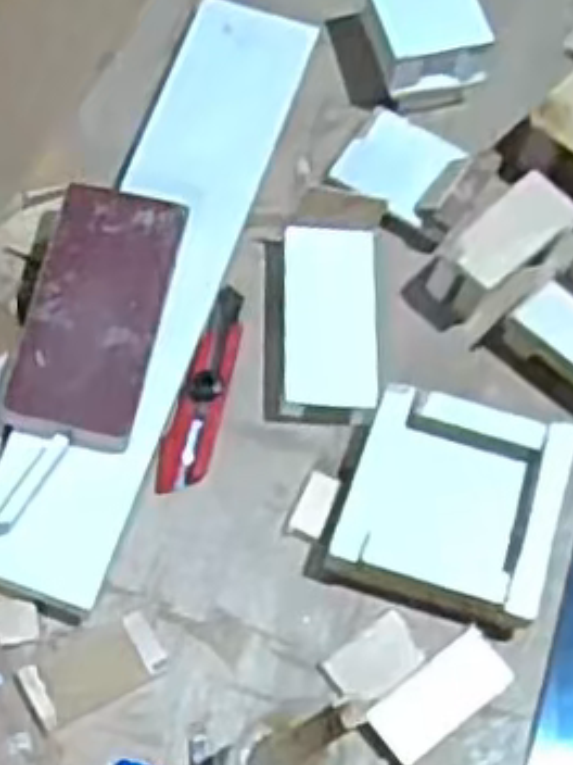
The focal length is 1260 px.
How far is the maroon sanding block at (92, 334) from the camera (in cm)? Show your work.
Edge pixels: (124, 191), (60, 438)
True size parallel to the image plane ≈ 18.0 cm
Size in pixels = √((124 − 60)² + (438 − 191)²) = 255 px
Depth = focal length × true size ÷ size in pixels = 1260 × 18.0 ÷ 255 = 88.9 cm
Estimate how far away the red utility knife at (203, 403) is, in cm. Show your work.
Edge pixels: (236, 290), (168, 495)
True size parallel to the image plane ≈ 15.3 cm
Size in pixels = √((236 − 168)² + (495 − 290)²) = 216 px
Depth = focal length × true size ÷ size in pixels = 1260 × 15.3 ÷ 216 = 89.2 cm
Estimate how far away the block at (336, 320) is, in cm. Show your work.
Edge pixels: (328, 227), (328, 411)
True size parallel to the image plane ≈ 13.1 cm
Size in pixels = 411 − 227 = 184 px
Depth = focal length × true size ÷ size in pixels = 1260 × 13.1 ÷ 184 = 89.7 cm
